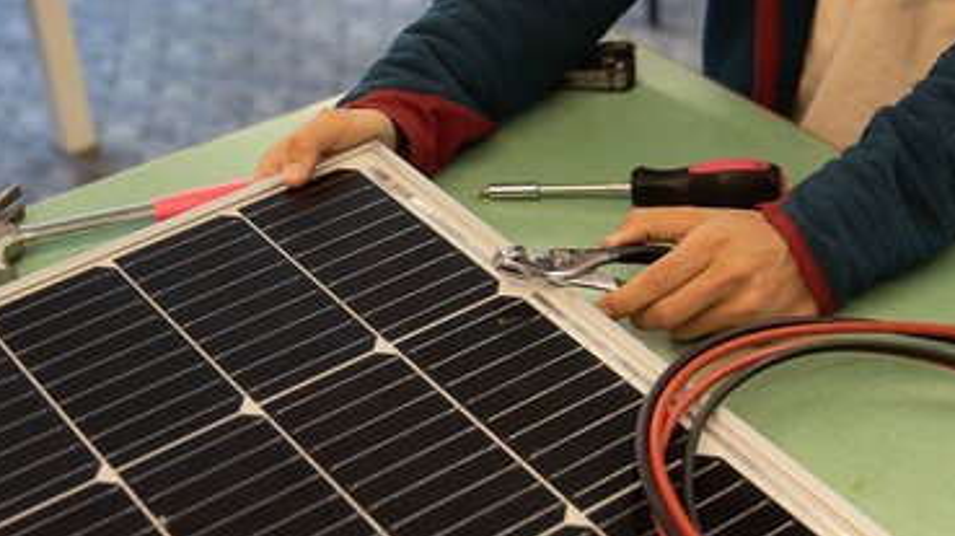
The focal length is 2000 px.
<question>Distance of the pliers from the lens?</question>
<answer>1.20 m</answer>
<question>Can u tell how long the screwdriver at (663,187) is</question>
<answer>0.20 m</answer>
<question>How far would I have to move to get from the hammer at (14,236) to the pliers at (575,265) in a straight line?</question>
<answer>0.39 m</answer>
<question>Tell me the distance from the viewpoint to the hammer.</question>
<answer>1.33 m</answer>
